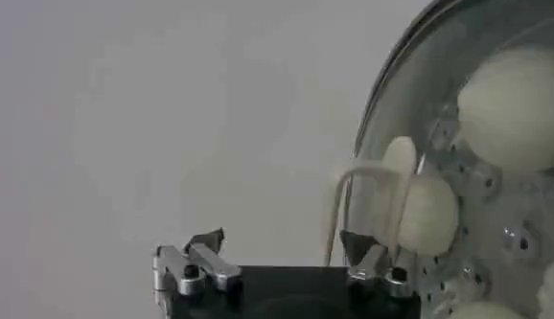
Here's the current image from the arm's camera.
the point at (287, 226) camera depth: 56.8 centimeters
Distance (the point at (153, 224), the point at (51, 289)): 21.9 centimeters
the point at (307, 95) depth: 53.8 centimeters
